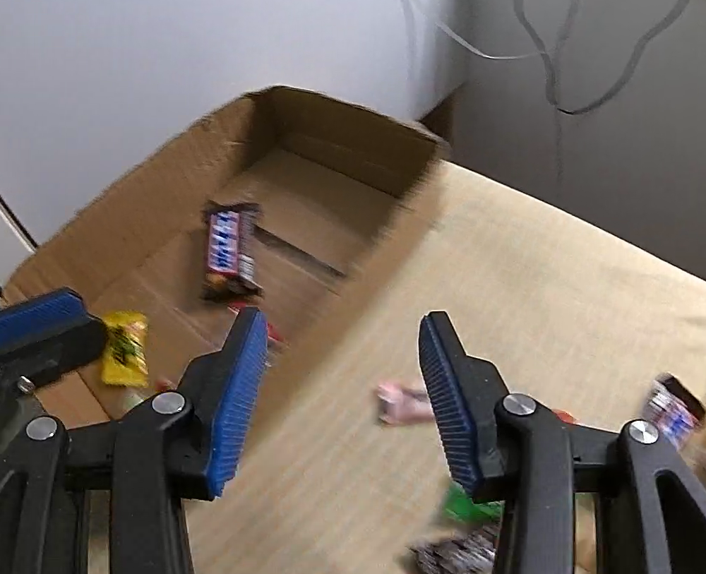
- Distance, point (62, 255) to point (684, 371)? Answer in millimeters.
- Around 398 millimetres, point to point.
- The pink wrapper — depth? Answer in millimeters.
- I'd estimate 224 millimetres.
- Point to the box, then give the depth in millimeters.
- (322, 133), 311 millimetres
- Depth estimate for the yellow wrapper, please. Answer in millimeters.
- About 237 millimetres.
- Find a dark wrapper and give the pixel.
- (453, 560)
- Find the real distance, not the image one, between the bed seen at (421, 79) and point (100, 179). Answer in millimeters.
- No bed in view, so I can't say.
